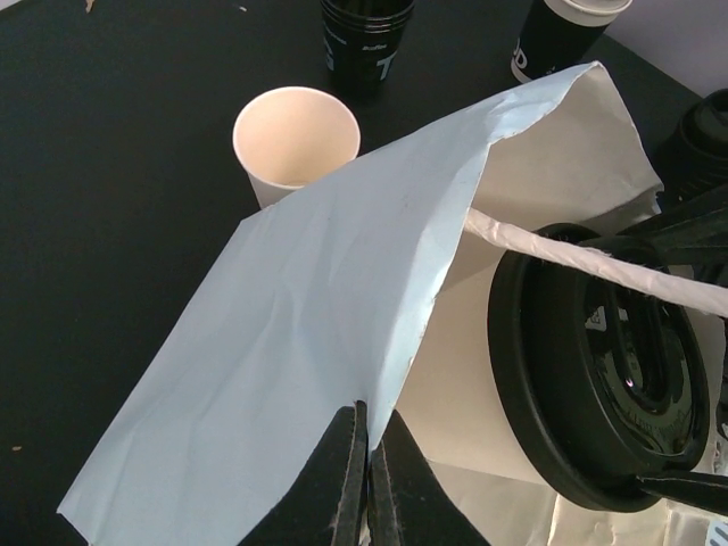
<question>What's the depth of the surface at (281,22) in this frame?</question>
<answer>50.0 cm</answer>
<question>Pick the nearer of the surface at (419,196) and the surface at (216,232).</question>
<answer>the surface at (419,196)</answer>
<question>The surface at (700,108) and the surface at (193,130): distance?</question>
<answer>49.9 cm</answer>
<question>Figure out whether the surface at (700,108) or the surface at (10,321) is nearer the camera.</question>
<answer>the surface at (10,321)</answer>
